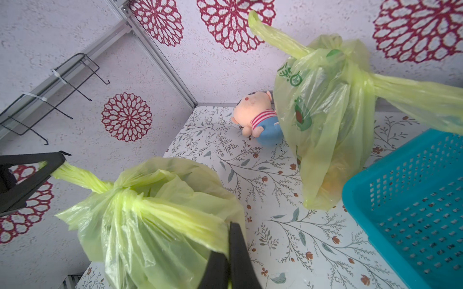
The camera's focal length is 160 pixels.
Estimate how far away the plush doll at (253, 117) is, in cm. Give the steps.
Actual size ≈ 14.2 cm
Edge pixels: (247, 95), (262, 145)
Size in the image = sqrt((262 - 247)^2 + (145 - 95)^2) = 52 px
Depth = focal length * actual size / size in the image = 160 * 14.2 / 52 = 43.7 cm
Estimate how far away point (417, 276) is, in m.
0.164
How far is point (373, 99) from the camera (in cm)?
20.3
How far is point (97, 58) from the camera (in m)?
0.511
